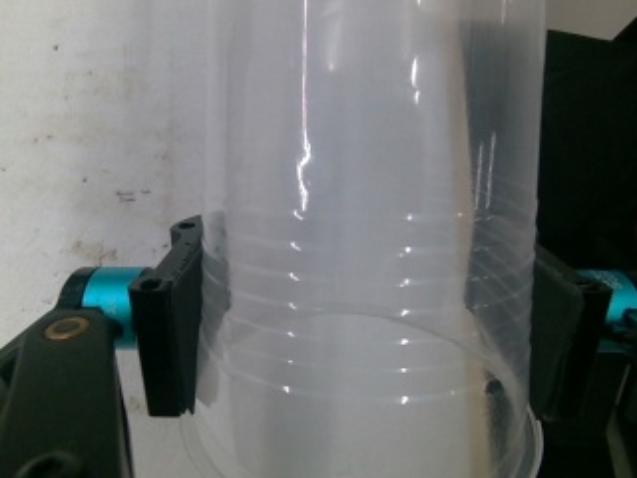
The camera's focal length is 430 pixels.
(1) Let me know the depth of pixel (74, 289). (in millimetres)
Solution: 81 millimetres
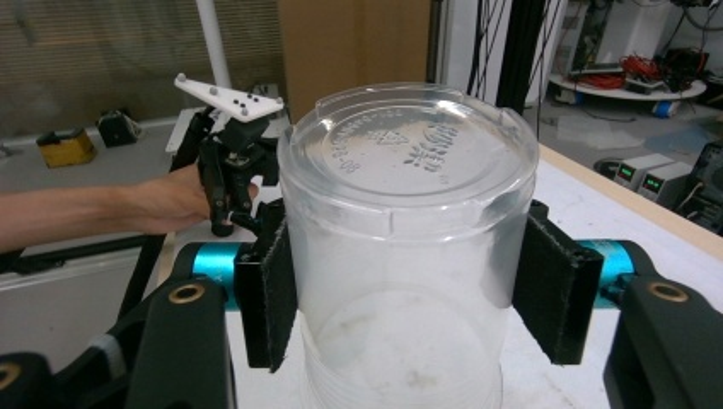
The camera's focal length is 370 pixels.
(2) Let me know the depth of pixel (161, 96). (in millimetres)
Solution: 1962 millimetres
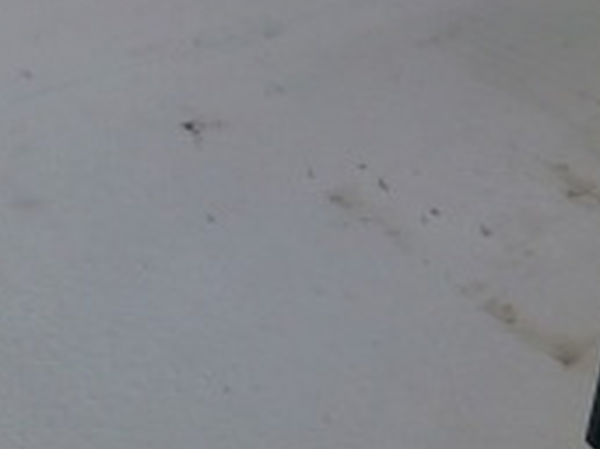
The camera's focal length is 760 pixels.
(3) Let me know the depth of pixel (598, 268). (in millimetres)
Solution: 215 millimetres
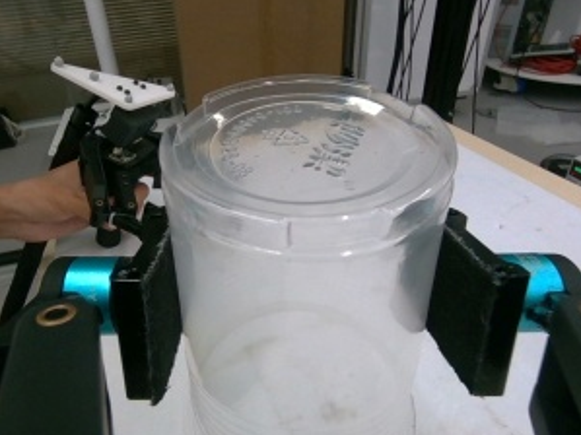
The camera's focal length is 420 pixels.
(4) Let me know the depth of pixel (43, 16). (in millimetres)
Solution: 1726 millimetres
